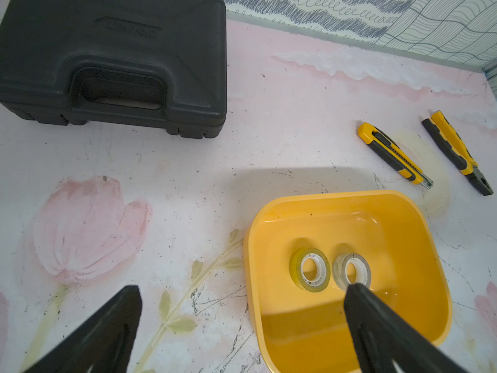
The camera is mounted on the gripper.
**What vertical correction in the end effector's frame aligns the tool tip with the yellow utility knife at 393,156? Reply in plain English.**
The up/down move of the end effector in its own frame that lines it up with the yellow utility knife at 393,156 is 0.05m down.

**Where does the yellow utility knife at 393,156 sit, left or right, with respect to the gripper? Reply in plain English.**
Aligning the TCP with the yellow utility knife at 393,156 requires a shift to the right.

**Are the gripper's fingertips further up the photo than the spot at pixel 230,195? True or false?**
False.

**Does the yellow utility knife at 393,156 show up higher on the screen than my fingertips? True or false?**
True.

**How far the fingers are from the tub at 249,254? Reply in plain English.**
The tub at 249,254 lies roughly 0.12m from the fingertips.

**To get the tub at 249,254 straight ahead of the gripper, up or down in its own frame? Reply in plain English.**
To aim directly at the tub at 249,254, the end effector must shift, in its own frame, down.

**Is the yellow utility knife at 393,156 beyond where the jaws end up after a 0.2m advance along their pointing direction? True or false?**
True.

